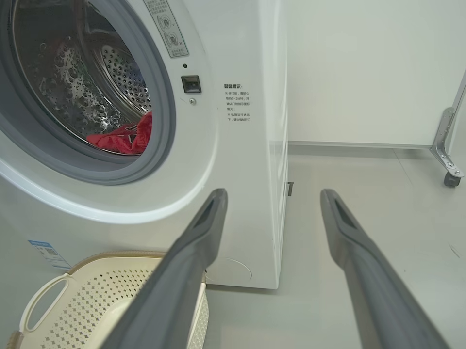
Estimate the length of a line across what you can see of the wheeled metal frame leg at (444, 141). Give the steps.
True size ~ 24.9 cm
Endpoints: (441, 118), (450, 186)
Size in the image = sqrt((450 - 441)**2 + (186 - 118)**2) = 69 px
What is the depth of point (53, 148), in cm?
40.6
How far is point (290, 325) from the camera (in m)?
0.481
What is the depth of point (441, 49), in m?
0.716
